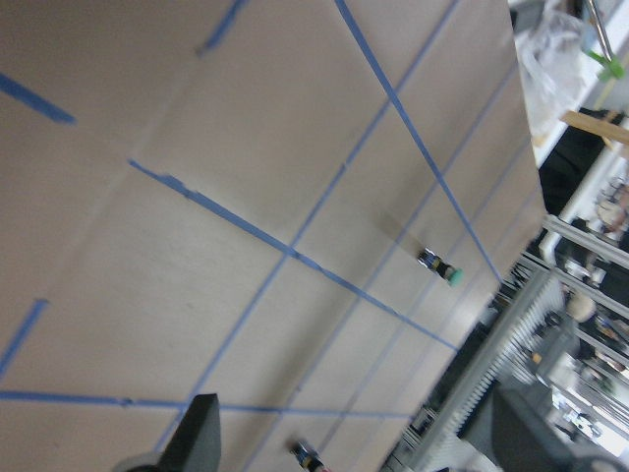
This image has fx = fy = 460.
z offset the spot at pixel x=496, y=238 from the spot at pixel x=65, y=417:
67 cm.
the spot at pixel x=452, y=271 depth value:
84 cm.
the spot at pixel x=200, y=175 z distance from camera:
44 cm.
